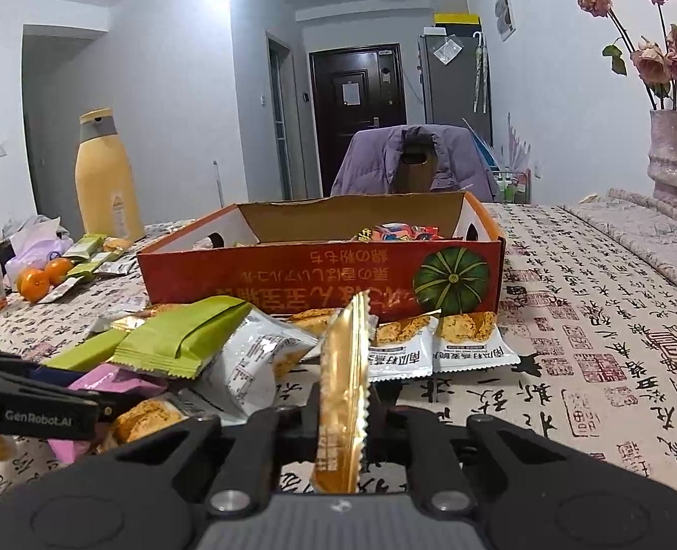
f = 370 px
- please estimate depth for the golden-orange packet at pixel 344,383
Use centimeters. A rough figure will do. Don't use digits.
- ten centimetres
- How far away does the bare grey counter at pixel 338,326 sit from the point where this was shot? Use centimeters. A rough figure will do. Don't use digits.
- not in this picture
